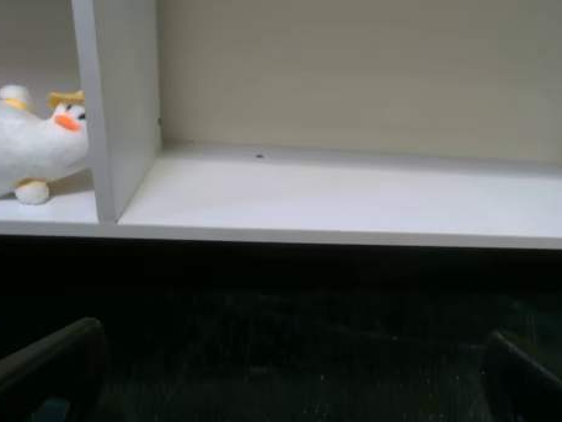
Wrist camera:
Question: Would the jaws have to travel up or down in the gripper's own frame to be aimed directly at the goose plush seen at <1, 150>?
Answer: down

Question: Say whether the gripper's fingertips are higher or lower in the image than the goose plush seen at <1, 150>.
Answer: lower

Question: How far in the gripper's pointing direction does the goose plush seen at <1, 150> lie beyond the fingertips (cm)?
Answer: 19.4 cm

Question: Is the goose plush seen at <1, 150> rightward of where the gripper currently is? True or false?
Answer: false

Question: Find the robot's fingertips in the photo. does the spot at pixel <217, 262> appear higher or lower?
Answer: higher

